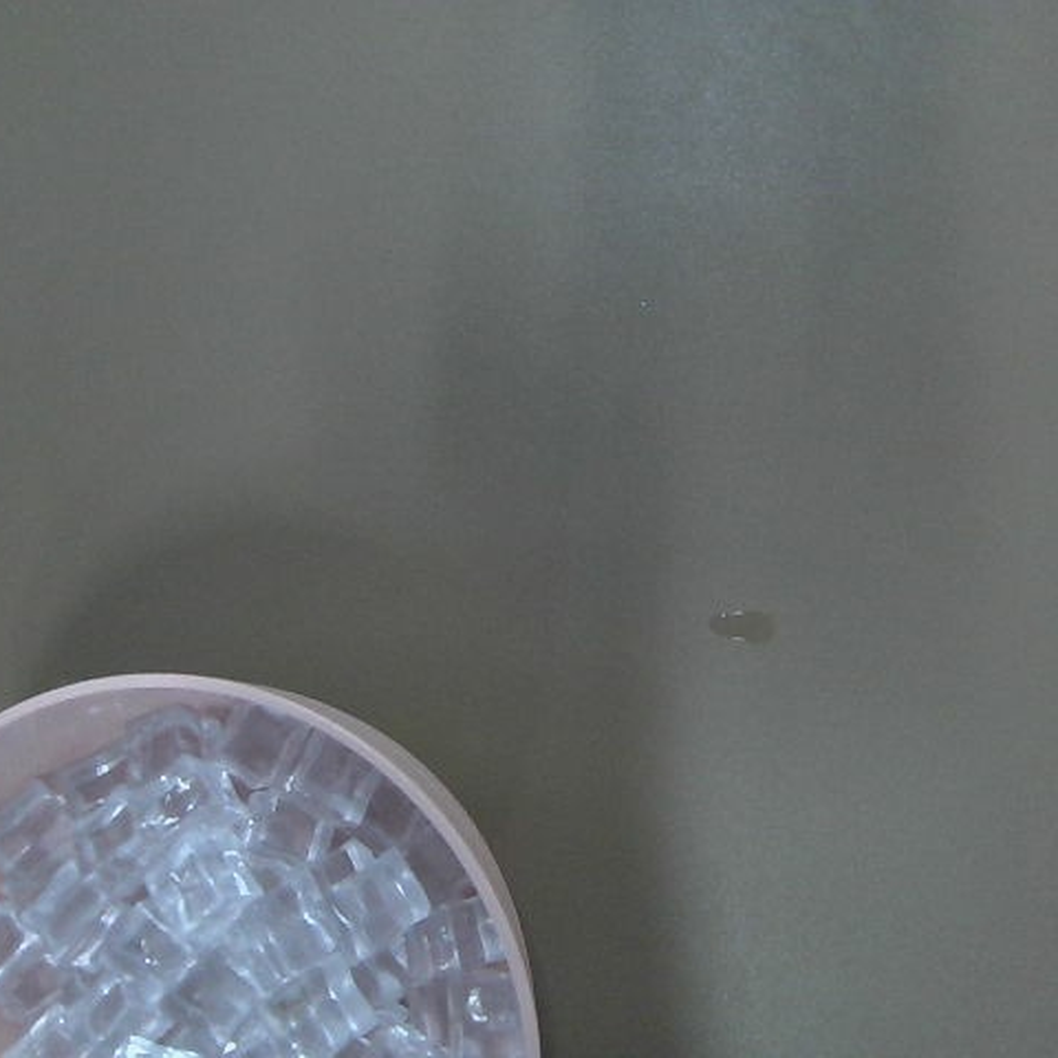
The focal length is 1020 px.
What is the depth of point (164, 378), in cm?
37.5
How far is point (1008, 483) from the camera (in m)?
0.341
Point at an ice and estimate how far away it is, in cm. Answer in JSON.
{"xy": [263, 743], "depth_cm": 30.5}
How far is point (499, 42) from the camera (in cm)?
36.3
